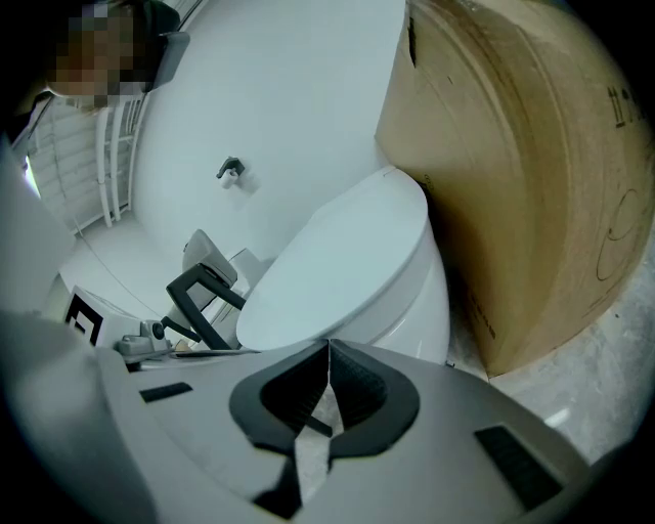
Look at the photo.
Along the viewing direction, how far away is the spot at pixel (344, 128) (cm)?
Relative to the camera, the spot at pixel (344, 128) sits at a depth of 62.5 cm.
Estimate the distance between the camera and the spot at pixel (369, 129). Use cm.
Measured from the camera, the spot at pixel (369, 129) is 60.5 cm away.
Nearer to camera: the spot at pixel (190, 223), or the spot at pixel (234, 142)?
Checking the spot at pixel (190, 223) against the spot at pixel (234, 142), the one with less depth is the spot at pixel (234, 142).
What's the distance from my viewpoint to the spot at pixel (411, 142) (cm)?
Measured from the camera, the spot at pixel (411, 142) is 22.3 cm away.
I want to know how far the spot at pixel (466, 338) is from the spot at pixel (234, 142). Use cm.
The estimated distance from the spot at pixel (234, 142) to the spot at pixel (466, 338) is 144.9 cm.
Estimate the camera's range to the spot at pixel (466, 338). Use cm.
Judging by eye, the spot at pixel (466, 338) is 33.1 cm from the camera.
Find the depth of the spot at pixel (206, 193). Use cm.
The distance between the lens and the spot at pixel (206, 193) is 98.5 cm.
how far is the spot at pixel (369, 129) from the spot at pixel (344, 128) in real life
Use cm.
From the spot at pixel (344, 128) to the spot at pixel (369, 129) it is 12.7 cm.
